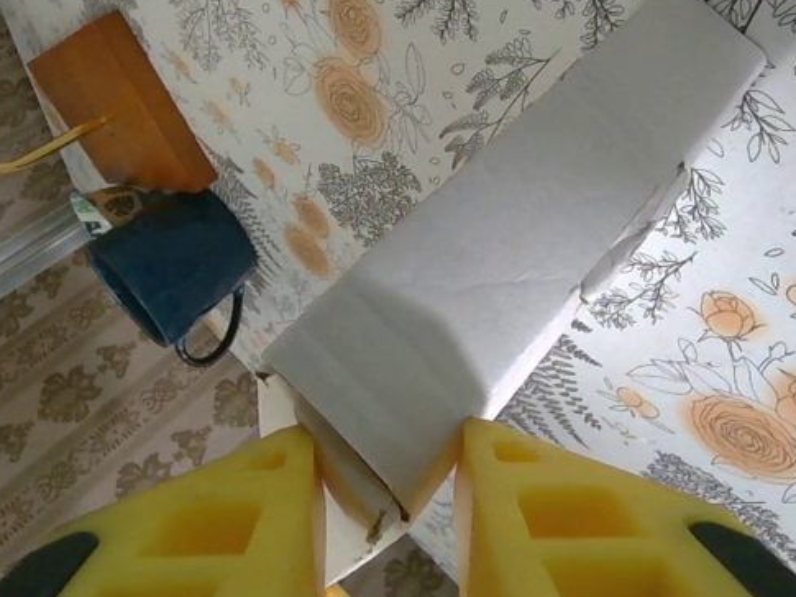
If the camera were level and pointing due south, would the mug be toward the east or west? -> east
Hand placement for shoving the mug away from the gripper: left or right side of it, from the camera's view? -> right
